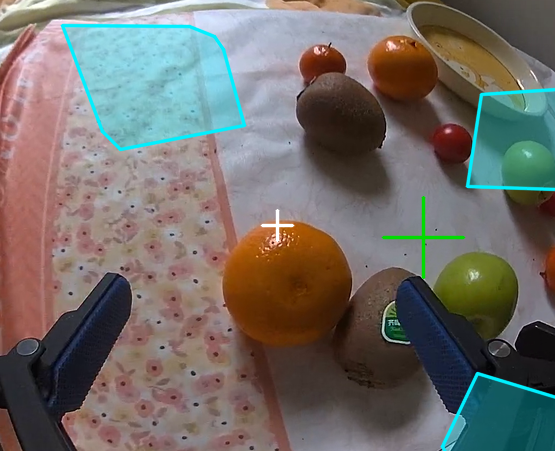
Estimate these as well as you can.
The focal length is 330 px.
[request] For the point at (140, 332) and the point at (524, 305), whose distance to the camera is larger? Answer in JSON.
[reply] {"result": "point at (524, 305)"}
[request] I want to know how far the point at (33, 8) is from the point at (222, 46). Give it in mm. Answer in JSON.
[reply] {"result_mm": 634}
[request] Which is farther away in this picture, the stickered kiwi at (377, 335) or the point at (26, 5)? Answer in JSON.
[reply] {"result": "point at (26, 5)"}
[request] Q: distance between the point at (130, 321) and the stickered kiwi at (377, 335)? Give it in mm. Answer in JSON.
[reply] {"result_mm": 118}
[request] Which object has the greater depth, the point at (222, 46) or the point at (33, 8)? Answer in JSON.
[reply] {"result": "point at (33, 8)"}
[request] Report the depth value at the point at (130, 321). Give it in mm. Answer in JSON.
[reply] {"result_mm": 153}
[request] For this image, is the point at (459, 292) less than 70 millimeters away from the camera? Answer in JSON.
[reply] {"result": false}
